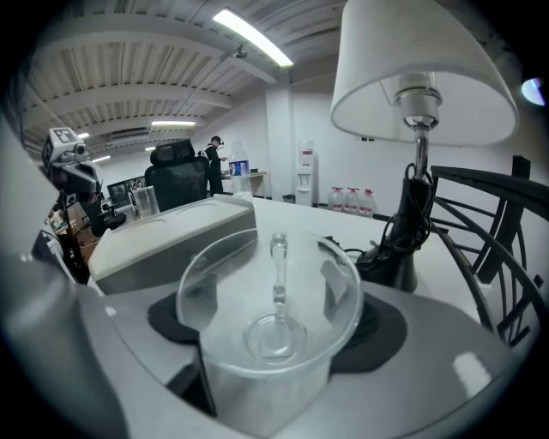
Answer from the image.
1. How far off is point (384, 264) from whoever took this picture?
0.126 m.
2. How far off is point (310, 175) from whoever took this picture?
2.094 m.
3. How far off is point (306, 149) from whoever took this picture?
2.003 m.
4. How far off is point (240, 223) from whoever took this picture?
0.207 m.
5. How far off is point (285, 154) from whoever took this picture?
2.393 m.
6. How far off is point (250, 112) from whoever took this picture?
2.603 m.
